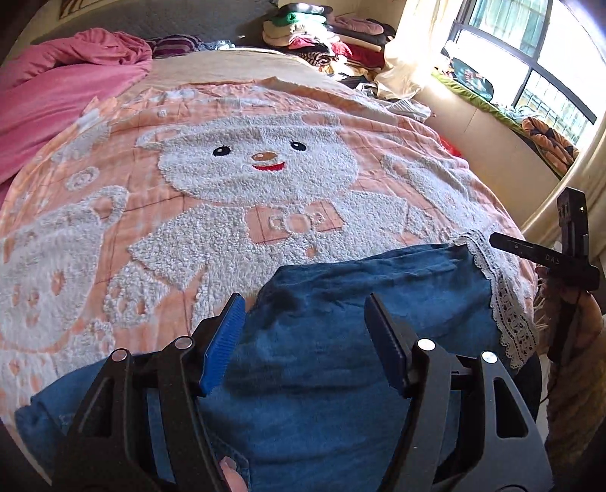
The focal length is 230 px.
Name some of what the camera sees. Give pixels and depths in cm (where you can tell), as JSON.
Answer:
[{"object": "pink quilt", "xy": [57, 87]}, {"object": "blue pants", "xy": [322, 378], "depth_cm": 14.0}]

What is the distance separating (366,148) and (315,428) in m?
0.406

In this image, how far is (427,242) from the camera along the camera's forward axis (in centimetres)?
26.0

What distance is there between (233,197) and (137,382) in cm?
20.9

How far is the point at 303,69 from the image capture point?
0.843 m

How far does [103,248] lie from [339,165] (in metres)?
0.318

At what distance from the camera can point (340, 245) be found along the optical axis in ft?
0.761

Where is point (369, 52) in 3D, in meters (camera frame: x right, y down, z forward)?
(0.517, -1.459, 1.309)

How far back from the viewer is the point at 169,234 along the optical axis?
197 mm

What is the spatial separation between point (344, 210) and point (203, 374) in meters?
0.238

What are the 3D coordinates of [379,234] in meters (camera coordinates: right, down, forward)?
(0.087, -0.007, 0.251)

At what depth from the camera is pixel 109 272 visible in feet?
0.522

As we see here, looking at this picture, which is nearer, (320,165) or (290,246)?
(290,246)

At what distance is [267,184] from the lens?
0.265m

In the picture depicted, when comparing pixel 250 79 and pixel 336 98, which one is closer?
pixel 336 98

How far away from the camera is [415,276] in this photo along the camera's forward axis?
207 mm

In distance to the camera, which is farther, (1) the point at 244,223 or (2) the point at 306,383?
(1) the point at 244,223

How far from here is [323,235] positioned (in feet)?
0.773
